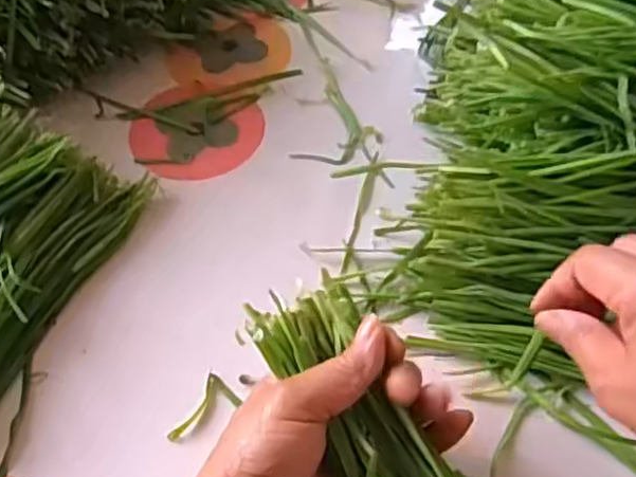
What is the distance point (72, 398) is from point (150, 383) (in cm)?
4.5

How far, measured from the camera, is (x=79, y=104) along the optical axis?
1.724ft

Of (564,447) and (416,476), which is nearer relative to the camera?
(416,476)

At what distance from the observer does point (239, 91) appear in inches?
21.61

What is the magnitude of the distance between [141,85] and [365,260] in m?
0.235

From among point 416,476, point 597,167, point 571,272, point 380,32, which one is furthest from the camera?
point 380,32

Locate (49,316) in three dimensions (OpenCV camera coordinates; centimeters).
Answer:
(-16.0, 4.6, 40.1)

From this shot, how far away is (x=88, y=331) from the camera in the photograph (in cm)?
40.4

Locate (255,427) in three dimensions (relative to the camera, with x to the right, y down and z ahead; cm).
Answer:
(-2.8, 8.2, 29.9)

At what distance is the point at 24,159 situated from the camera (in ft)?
1.435

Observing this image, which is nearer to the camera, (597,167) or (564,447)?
(564,447)

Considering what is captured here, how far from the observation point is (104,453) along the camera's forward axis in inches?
14.06

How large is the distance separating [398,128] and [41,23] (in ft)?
0.874

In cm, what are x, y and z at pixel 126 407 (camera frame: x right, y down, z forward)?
(-10.7, 9.4, 37.6)

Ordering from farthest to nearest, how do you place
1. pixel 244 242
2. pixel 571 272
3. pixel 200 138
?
pixel 200 138 → pixel 244 242 → pixel 571 272

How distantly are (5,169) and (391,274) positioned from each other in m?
0.246

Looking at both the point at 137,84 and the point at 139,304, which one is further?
the point at 137,84

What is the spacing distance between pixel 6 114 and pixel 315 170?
0.676ft

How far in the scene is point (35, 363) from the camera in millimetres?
385

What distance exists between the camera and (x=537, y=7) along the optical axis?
523 mm

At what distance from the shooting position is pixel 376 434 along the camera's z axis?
322 mm

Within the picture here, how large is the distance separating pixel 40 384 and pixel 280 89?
28.5cm

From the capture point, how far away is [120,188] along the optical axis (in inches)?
18.08
